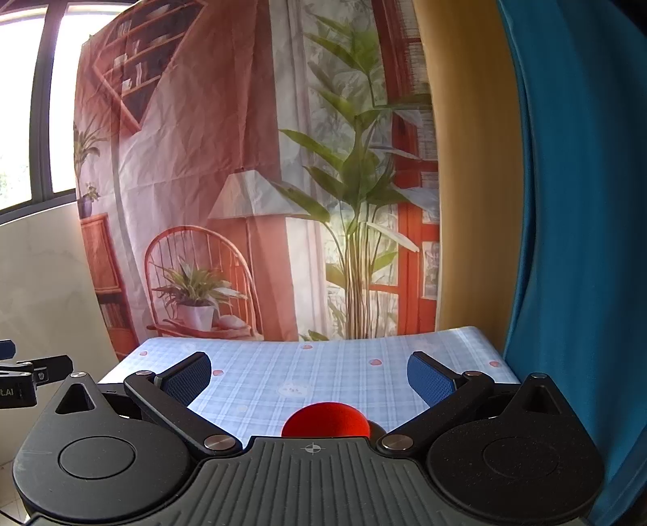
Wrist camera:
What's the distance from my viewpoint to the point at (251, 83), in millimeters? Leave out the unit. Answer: 672
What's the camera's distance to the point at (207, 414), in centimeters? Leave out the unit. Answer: 52.8
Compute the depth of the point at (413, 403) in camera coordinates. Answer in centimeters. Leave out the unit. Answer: 50.7
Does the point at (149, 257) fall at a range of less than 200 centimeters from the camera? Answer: Yes
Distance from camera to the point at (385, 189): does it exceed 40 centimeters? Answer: Yes
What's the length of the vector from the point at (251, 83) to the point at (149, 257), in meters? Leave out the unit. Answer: 0.634
